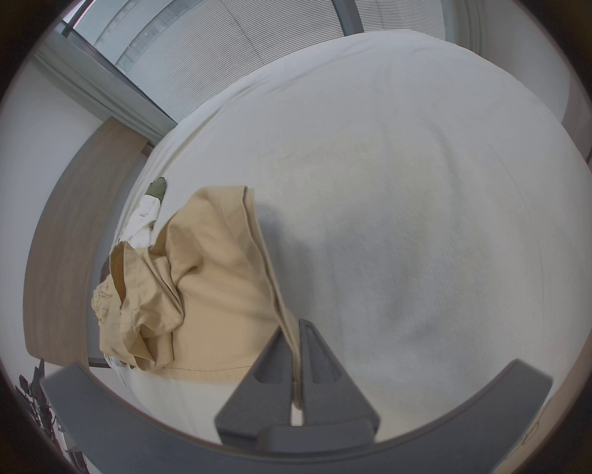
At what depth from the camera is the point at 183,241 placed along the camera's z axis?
0.16 m

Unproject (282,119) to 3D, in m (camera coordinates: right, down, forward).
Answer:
(-0.022, -0.207, 0.241)

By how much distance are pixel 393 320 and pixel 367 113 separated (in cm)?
24.6

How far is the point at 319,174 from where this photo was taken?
167 millimetres

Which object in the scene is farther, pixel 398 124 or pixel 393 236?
pixel 398 124

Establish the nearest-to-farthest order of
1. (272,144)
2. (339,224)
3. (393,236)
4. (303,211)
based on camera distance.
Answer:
1. (393,236)
2. (339,224)
3. (303,211)
4. (272,144)

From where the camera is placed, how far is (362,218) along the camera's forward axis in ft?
0.44

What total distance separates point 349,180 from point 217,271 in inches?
6.33

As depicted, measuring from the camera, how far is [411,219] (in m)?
0.12

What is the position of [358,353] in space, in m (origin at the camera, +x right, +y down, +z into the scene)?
(0.047, 0.086, 0.099)

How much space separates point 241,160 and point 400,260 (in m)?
0.26

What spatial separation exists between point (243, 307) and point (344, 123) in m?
0.25

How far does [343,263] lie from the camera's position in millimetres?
128

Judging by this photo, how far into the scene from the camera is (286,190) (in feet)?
0.59

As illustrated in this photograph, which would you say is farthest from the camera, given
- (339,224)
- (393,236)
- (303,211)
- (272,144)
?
(272,144)

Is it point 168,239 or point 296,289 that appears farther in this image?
point 168,239

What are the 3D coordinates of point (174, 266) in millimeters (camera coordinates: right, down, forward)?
(-148, 35, 166)

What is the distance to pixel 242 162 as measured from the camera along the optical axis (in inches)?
9.38

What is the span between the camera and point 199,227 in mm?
139

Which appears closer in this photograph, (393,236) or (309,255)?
(393,236)

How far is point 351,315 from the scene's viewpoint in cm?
11.2

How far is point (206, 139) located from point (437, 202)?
509 millimetres

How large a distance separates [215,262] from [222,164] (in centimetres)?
20.9
